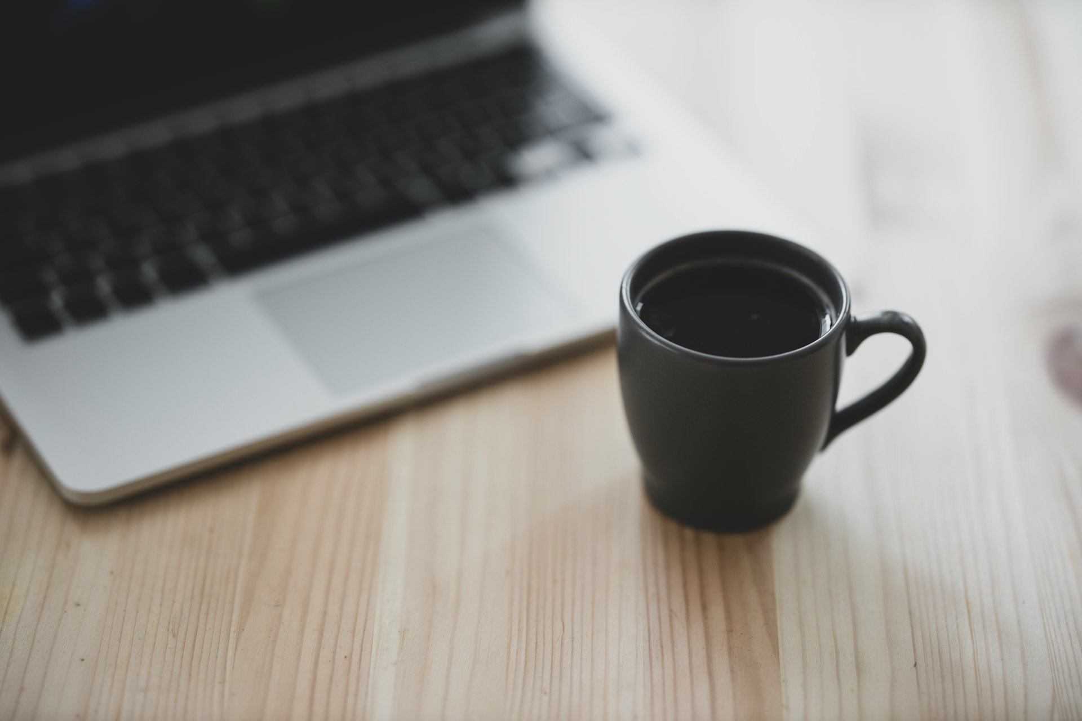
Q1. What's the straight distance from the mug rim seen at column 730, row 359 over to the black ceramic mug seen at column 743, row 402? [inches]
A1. 0.7 inches

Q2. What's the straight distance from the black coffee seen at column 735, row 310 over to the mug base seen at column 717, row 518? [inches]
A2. 3.3 inches

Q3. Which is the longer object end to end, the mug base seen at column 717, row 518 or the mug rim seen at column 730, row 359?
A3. the mug rim

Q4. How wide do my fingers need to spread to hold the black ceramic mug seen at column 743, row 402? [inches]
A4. 3.5 inches

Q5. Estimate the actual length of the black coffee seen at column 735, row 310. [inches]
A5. 2.8 inches

